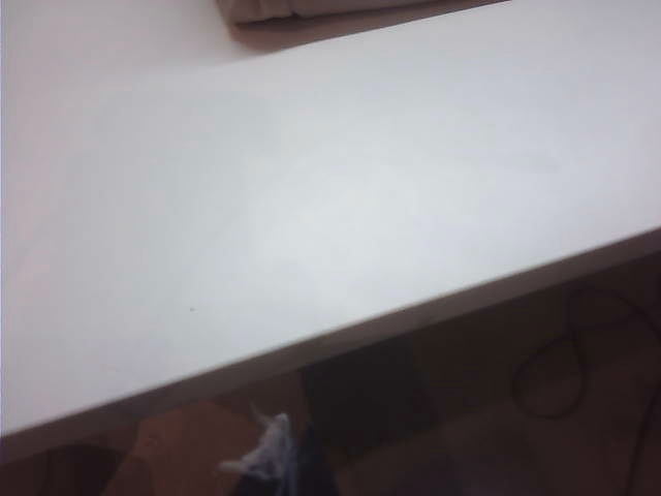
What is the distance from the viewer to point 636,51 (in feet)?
0.809

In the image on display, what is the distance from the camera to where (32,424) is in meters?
0.149

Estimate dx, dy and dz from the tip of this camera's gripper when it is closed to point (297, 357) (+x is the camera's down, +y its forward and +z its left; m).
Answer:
(0.000, 0.072, 0.005)

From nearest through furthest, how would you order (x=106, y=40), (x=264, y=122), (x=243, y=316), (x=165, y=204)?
(x=243, y=316) < (x=165, y=204) < (x=264, y=122) < (x=106, y=40)

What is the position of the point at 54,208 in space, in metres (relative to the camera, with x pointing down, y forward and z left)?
(-0.017, 0.198, 0.120)

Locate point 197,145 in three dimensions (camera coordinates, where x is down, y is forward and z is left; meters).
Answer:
(-0.048, 0.217, 0.065)

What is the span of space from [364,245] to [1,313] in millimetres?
136

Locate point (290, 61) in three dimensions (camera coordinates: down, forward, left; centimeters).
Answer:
(-10.0, 25.0, 2.6)

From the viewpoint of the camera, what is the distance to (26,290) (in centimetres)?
17.6

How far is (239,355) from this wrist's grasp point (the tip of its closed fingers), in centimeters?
7.0

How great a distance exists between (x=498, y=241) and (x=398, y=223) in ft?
0.130

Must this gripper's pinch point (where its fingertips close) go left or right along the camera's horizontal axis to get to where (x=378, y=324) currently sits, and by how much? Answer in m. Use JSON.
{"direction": "right", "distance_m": 0.024}

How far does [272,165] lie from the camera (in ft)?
0.686

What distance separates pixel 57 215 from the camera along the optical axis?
0.642ft

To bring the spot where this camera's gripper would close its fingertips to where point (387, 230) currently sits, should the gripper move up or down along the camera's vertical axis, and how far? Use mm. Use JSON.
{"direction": "up", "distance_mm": 45}

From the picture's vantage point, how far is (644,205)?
190 millimetres

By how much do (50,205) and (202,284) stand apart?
0.265ft

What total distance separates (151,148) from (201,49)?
76 millimetres

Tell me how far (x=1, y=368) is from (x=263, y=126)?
0.142 metres

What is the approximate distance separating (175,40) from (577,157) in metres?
0.217

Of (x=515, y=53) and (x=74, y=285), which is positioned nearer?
(x=74, y=285)

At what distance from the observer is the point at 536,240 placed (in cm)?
18.4

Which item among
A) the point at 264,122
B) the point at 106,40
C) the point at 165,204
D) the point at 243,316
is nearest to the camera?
the point at 243,316

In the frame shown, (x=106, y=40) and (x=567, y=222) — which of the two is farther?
(x=106, y=40)

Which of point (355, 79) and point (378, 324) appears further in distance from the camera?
point (355, 79)

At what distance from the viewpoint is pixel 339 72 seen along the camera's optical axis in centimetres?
24.4

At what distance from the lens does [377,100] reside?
231 mm
